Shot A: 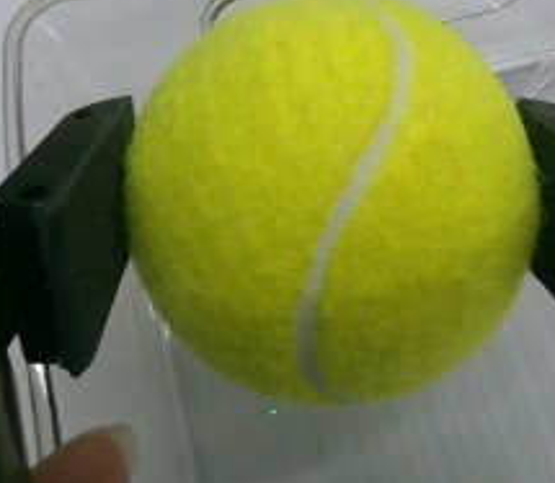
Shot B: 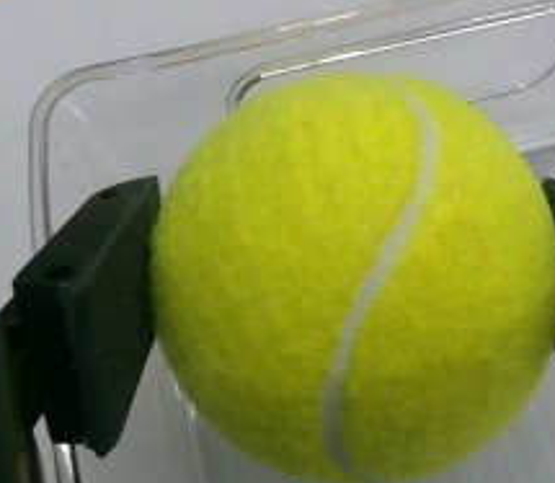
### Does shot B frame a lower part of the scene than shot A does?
No

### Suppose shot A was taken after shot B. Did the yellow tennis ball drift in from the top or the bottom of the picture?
The bottom

